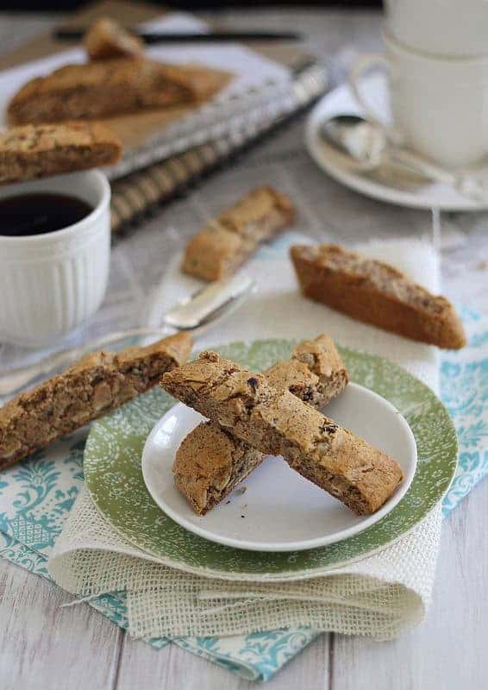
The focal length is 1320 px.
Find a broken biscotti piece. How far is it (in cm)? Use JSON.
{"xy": [287, 431], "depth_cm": 52.8}
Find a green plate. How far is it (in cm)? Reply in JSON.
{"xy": [253, 565], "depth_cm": 52.2}
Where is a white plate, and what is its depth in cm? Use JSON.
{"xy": [277, 484], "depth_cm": 55.7}
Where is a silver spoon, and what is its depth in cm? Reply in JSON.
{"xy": [375, 148], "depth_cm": 83.6}
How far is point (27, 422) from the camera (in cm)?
58.5
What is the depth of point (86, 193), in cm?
68.0
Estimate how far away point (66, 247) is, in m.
0.641
